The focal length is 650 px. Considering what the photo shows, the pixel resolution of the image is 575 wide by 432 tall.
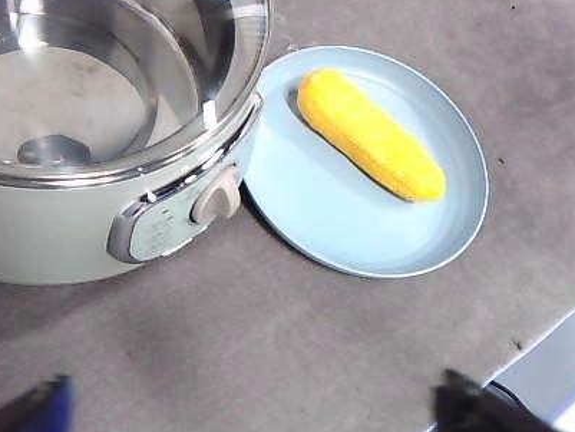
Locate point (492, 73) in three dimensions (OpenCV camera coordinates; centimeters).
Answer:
(18.1, -12.5, 60.0)

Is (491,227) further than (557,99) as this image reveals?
No

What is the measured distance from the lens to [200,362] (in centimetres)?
40.5

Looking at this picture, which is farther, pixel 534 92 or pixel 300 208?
pixel 534 92

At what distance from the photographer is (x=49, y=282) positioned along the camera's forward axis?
36.7 cm

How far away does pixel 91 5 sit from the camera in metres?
0.424

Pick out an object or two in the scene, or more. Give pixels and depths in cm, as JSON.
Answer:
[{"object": "lid", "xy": [188, 3], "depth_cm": 41.6}, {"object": "steamer", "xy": [2, 224], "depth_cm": 31.3}, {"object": "plate", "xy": [359, 224], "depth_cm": 47.9}, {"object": "corn", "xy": [372, 132], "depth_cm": 49.2}]

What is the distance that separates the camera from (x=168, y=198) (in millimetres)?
330

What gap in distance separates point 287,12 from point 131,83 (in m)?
0.189

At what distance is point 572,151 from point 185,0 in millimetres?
359

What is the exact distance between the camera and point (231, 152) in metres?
0.354

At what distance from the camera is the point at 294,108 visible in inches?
20.23

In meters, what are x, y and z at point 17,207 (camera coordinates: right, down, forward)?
(-0.126, -0.004, 0.301)

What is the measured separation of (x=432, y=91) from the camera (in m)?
0.542

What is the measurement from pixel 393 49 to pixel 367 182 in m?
0.148

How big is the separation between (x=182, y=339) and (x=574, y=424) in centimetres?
28.0

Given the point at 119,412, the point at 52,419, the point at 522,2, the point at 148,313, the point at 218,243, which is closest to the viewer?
the point at 52,419

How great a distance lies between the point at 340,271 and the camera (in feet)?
1.517
